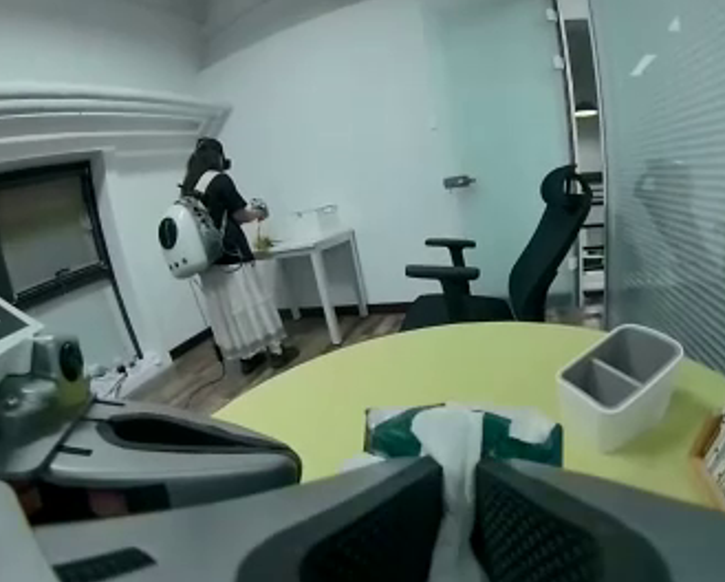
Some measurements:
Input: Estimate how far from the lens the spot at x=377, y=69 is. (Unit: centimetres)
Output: 212.4cm
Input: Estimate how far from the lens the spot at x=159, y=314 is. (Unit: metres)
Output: 2.621m
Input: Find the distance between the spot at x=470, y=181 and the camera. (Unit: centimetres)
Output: 204.8cm
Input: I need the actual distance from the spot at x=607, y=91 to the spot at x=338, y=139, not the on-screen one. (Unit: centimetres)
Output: 190.0cm
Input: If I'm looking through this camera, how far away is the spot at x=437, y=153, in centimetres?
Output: 211.3cm
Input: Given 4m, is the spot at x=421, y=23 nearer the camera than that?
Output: yep
